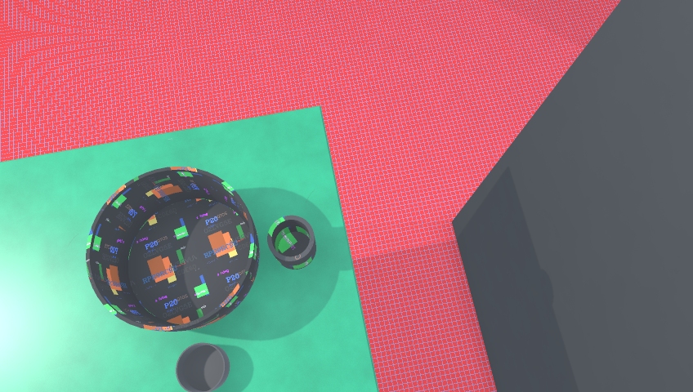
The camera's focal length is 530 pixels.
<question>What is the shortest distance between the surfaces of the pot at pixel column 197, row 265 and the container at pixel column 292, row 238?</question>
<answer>About 0.010 meters</answer>
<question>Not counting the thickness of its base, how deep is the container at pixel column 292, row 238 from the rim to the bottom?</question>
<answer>About 0.050 meters</answer>
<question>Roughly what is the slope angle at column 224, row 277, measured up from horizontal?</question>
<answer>About 0°</answer>
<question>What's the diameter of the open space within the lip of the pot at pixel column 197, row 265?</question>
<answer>About 0.154 meters</answer>
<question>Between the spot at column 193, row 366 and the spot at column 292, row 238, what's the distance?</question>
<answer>About 0.168 meters</answer>
